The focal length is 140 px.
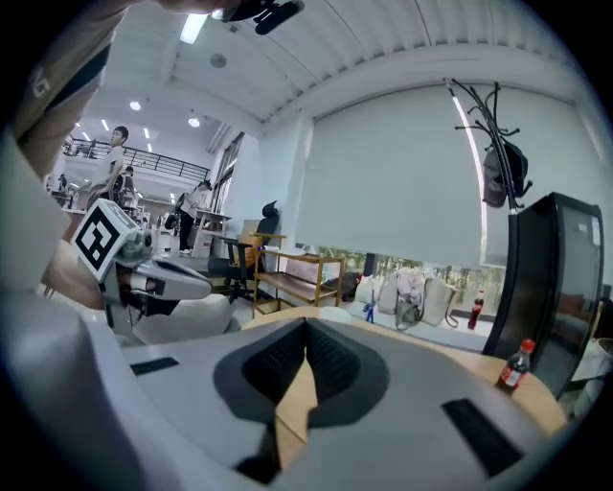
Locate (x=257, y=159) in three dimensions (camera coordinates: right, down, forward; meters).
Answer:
(-0.927, -1.555, 2.299)

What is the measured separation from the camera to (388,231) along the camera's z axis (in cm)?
108.0

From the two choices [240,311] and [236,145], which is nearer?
[240,311]

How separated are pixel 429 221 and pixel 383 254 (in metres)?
0.437

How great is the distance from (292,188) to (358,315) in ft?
4.852

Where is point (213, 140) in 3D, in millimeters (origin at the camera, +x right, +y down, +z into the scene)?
(-4368, -4831, 5039)

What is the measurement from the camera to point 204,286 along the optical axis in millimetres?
166

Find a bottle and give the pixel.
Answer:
[516,367]

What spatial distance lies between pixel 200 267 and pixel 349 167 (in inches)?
90.68

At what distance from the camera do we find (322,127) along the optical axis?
5.426 feet

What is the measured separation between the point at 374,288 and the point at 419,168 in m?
1.026

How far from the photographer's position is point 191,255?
6.838 feet

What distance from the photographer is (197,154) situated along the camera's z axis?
17.952 ft

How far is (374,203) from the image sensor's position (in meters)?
1.174

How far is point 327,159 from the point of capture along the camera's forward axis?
1.547m

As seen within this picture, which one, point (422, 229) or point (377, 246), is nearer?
point (422, 229)

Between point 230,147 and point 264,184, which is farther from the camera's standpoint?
point 230,147

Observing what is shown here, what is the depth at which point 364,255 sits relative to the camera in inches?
51.21
